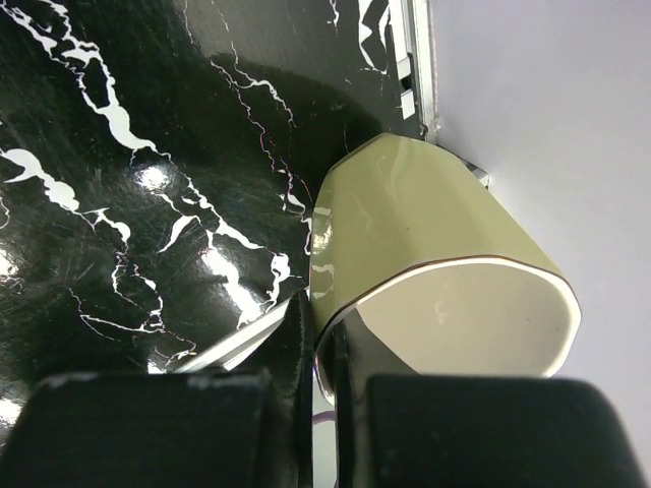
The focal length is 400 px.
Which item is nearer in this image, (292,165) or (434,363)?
(434,363)

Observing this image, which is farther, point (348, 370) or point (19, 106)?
point (19, 106)

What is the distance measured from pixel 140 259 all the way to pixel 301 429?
142mm

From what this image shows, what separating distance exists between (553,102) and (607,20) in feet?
0.15

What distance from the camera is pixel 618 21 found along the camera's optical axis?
154 mm

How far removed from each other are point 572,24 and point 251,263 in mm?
185

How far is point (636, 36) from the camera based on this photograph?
15.2 cm

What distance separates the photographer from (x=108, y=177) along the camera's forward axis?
15.2 cm

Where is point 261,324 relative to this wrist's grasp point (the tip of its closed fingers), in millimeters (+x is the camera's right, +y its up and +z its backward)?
(-40, -28, -97)

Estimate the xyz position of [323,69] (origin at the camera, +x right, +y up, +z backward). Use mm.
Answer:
(-2, 77, -172)

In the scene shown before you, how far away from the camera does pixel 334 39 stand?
6.52 inches

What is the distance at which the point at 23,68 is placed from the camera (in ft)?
0.40

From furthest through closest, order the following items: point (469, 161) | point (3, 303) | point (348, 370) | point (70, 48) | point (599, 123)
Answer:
point (469, 161)
point (599, 123)
point (3, 303)
point (70, 48)
point (348, 370)

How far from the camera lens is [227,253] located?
0.20m

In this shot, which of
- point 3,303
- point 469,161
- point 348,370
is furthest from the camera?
point 469,161

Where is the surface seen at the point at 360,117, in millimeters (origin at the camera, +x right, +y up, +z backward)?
(15, 64, -195)

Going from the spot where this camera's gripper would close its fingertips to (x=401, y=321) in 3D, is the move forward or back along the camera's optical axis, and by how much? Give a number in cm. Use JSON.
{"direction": "forward", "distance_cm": 2.0}

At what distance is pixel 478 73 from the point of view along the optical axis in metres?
0.23

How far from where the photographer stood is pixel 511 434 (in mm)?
31

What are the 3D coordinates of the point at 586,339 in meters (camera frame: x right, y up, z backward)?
(0.186, -0.066, -0.285)

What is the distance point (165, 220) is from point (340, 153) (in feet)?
0.29

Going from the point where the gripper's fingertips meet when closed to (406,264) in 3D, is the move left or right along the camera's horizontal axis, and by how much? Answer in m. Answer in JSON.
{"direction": "right", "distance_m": 0.023}

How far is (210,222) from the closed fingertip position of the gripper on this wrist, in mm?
72

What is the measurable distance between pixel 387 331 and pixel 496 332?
43 millimetres

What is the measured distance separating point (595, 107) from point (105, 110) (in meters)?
0.21

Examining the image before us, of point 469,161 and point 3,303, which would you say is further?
point 469,161

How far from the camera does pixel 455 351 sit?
0.540 ft
